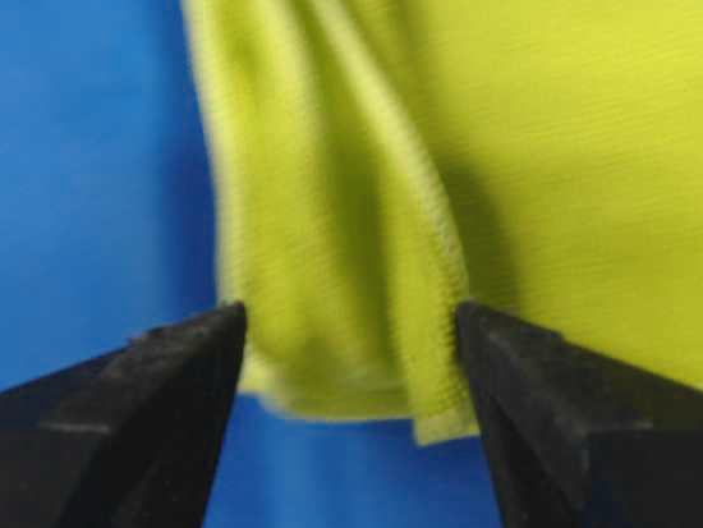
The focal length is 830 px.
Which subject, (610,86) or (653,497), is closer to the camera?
(653,497)

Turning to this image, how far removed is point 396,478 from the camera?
215 millimetres

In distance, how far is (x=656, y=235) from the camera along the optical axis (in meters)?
0.201

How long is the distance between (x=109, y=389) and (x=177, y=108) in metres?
0.161

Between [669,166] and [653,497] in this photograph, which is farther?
[669,166]

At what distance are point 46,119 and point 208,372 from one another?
0.161m

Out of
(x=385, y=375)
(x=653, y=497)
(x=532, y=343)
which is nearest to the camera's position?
(x=653, y=497)

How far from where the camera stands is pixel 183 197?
0.242 m

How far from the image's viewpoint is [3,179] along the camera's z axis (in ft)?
0.831

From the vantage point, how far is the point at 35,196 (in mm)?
250

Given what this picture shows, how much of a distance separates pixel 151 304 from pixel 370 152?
82 millimetres

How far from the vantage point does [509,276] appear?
0.671 feet

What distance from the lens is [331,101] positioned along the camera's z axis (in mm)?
200

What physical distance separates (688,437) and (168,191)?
0.186 meters

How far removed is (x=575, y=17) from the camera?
0.215 metres

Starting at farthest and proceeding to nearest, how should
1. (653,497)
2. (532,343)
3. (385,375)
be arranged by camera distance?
(385,375)
(532,343)
(653,497)

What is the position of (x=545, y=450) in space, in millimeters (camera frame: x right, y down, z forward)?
(24, 23, 103)

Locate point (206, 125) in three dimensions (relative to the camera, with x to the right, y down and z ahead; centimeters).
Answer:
(-4.2, -4.0, 24.5)

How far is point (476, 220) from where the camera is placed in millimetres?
209

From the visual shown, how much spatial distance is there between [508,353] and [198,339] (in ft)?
0.151

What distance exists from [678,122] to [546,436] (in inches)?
5.13

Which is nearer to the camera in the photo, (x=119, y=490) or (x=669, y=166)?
(x=119, y=490)

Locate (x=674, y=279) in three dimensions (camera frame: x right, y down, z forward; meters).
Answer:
(0.077, 0.004, 0.198)
